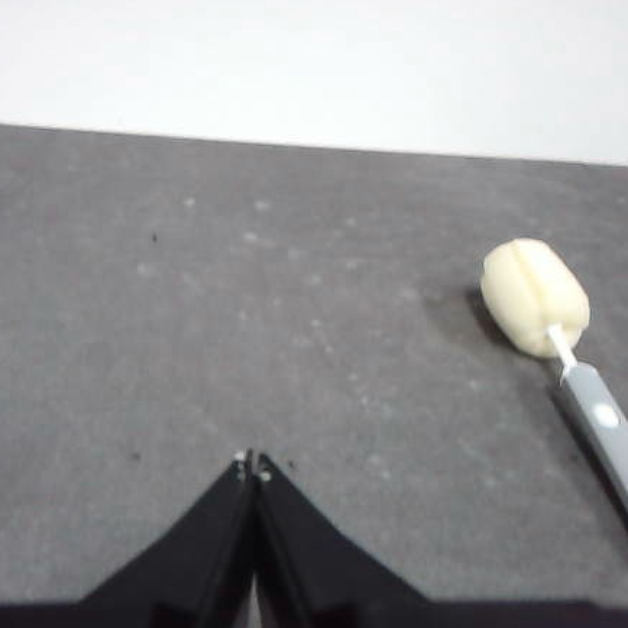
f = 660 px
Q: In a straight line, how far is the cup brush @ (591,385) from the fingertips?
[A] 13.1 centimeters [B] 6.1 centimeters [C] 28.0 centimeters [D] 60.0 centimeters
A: [C] 28.0 centimeters
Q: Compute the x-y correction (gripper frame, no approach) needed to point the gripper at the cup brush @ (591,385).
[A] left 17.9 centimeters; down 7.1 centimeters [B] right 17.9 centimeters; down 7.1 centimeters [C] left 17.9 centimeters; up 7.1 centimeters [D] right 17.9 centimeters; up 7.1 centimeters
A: [B] right 17.9 centimeters; down 7.1 centimeters
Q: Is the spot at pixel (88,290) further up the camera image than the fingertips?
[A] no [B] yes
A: [B] yes
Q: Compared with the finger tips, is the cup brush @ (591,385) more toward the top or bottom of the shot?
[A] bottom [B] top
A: [B] top
